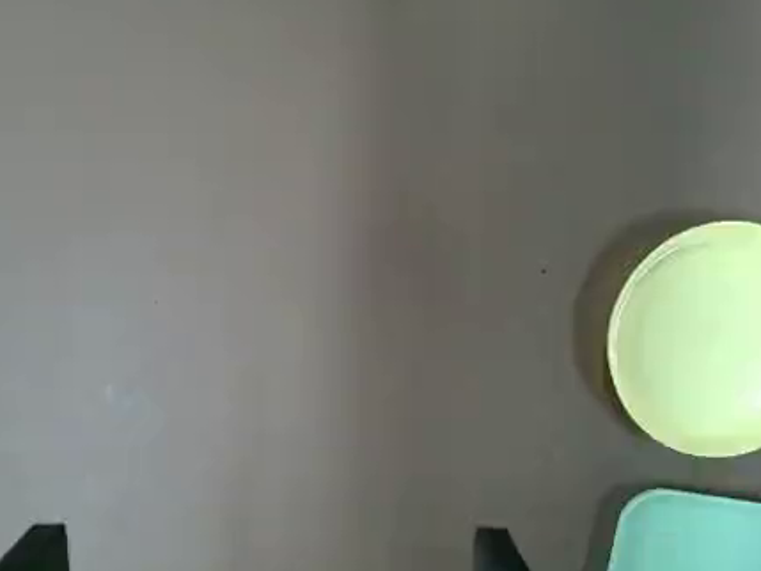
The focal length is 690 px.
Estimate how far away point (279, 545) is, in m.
0.55
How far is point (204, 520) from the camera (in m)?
0.54
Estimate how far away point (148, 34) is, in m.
0.51
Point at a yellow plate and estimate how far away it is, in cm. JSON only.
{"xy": [724, 327], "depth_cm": 54.4}
